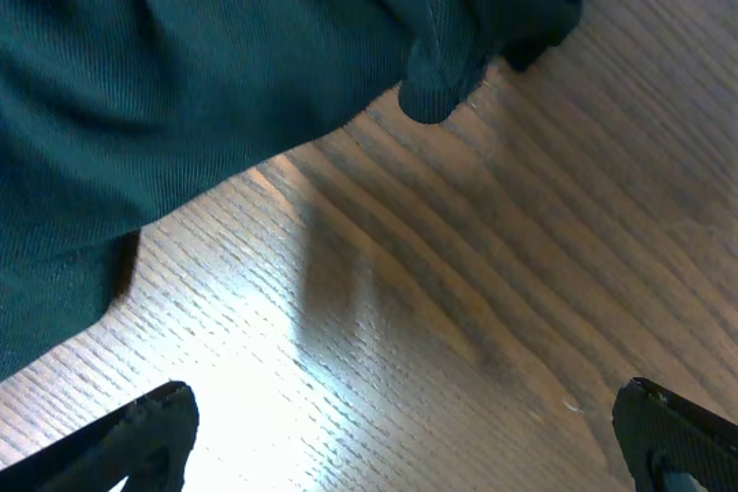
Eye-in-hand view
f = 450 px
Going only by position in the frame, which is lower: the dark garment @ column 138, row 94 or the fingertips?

The fingertips.

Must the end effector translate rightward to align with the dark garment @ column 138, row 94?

No.

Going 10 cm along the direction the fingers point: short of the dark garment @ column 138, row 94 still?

No.

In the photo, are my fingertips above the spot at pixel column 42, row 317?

No.

